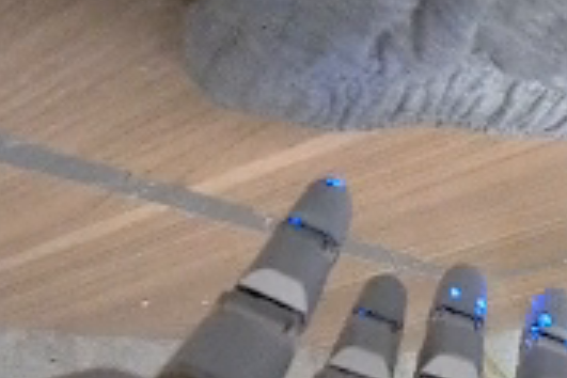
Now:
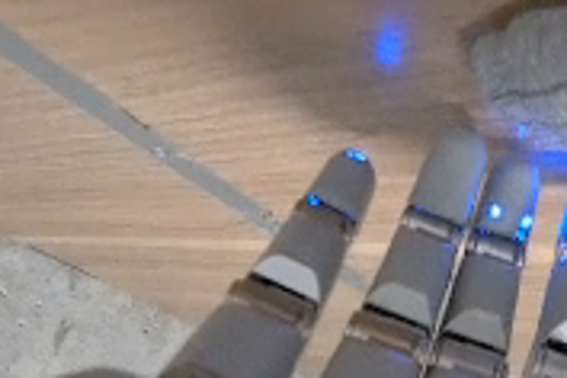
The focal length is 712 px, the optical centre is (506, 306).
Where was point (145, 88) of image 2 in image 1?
out of view
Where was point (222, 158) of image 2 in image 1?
[57, 129]
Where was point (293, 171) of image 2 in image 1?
[137, 114]
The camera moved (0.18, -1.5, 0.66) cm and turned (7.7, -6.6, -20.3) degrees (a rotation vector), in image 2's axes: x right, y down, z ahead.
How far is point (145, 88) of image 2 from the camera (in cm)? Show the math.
Match in image 1: out of view, so can't triangulate
Depth ≈ 19.9 cm
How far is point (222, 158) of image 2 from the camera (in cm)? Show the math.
Match in image 1: (57, 129)
Lens distortion: small, but non-square pixels can throw off triangulation
Depth ≈ 22.9 cm
